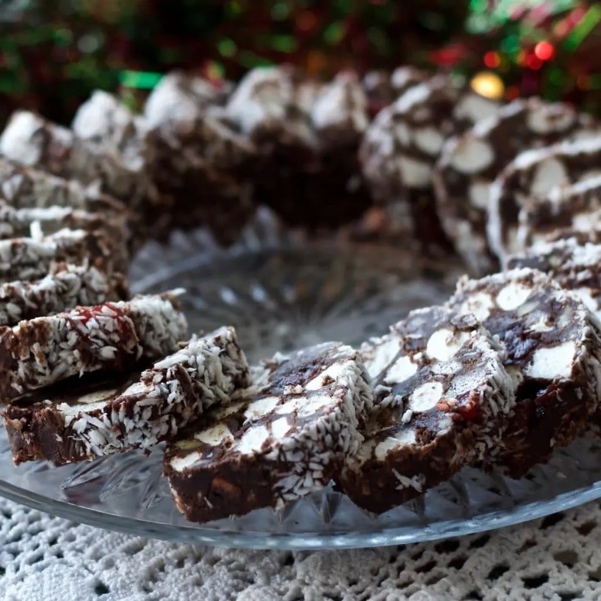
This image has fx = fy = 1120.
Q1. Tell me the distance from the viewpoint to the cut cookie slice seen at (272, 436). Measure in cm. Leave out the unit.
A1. 23.1

